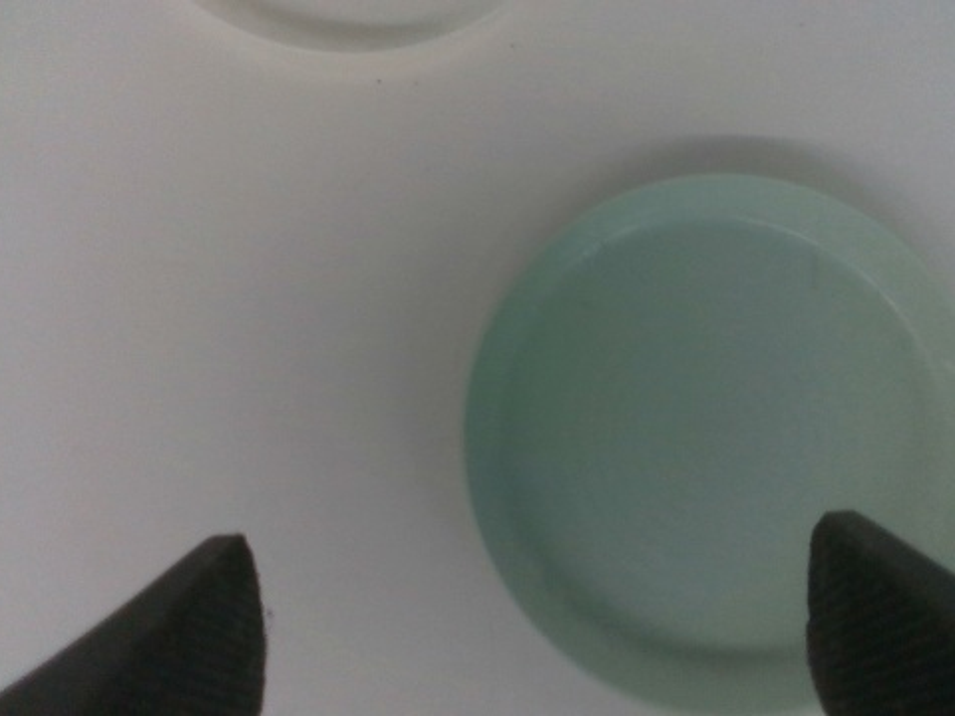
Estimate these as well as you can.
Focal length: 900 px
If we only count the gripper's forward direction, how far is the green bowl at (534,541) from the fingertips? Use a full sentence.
The fingertips would come level with the green bowl at (534,541) after a forward move of 17.8 centimetres.
